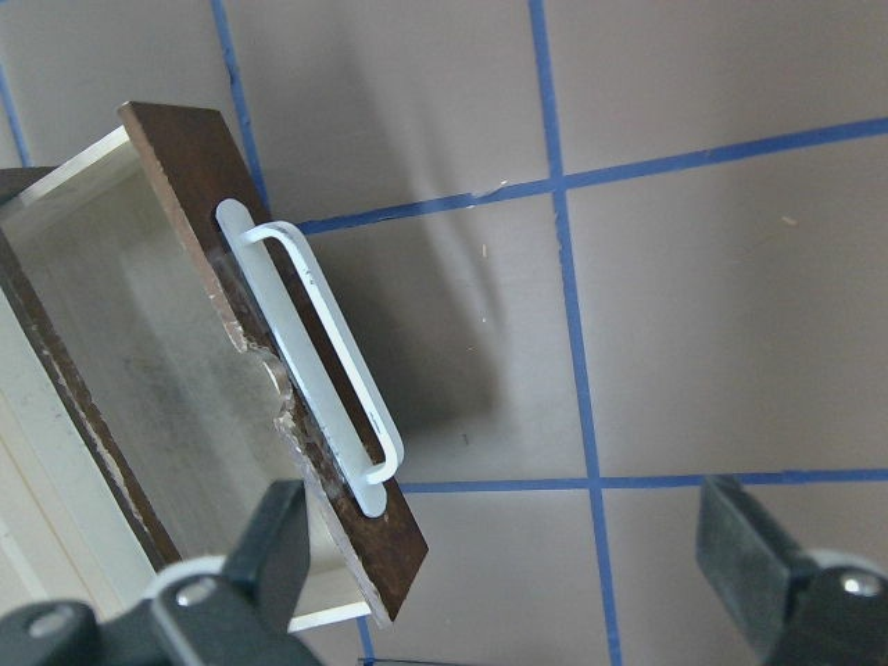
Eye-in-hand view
(1) If we only count the gripper's forward direction, how far is the white handle at [365, 477] from the fingertips?
Solution: approximately 20.6 centimeters
(2) Where does the white handle at [365, 477] sit, left or right, with respect to the gripper?
Solution: left
